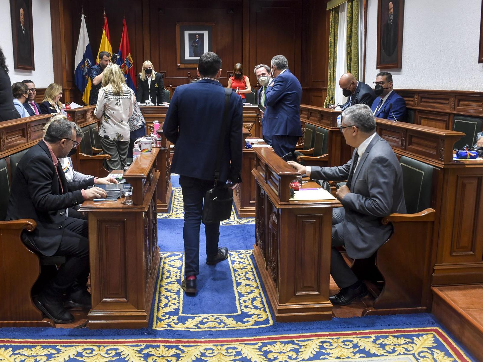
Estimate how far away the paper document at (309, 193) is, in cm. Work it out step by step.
Edges: (289, 198), (335, 197)
Physical size ~ 27.0 cm
Size in pixels = sqrt((335 - 289)**2 + (198 - 197)**2) = 46 px
Focal length ~ 460 px
Distance = focal length * physical size / size in pixels = 460 * 27.0 / 46 = 270.0 cm
